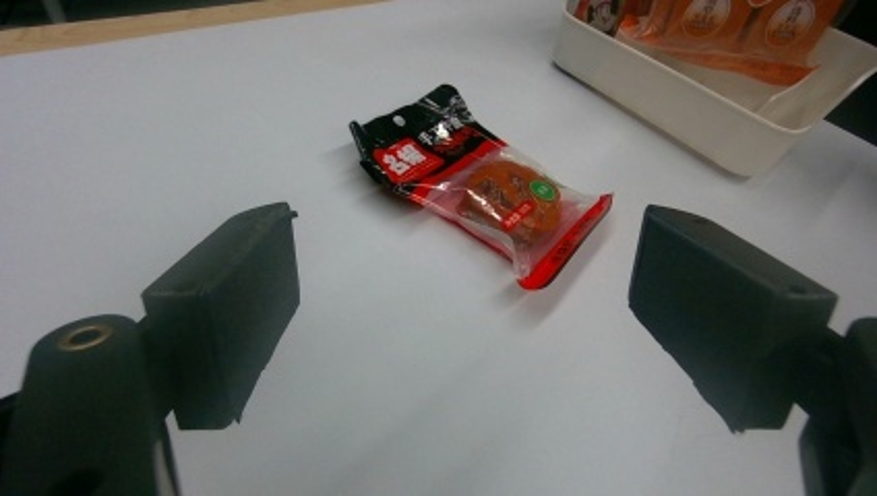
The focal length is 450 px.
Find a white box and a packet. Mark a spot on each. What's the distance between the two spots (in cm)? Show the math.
White box: at (735, 118), depth ≈ 33.6 cm
Packet: at (433, 156), depth ≈ 29.2 cm
Difference across the image ≈ 23.0 cm
Depth difference = 33.6 − 29.2 = 4.4 cm
Distance = √(difference across the image² + depth difference²) = √(23.0² + 4.4²) = 23.4 cm
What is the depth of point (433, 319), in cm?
22.2
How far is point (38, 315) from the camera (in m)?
0.184
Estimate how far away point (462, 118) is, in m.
0.327
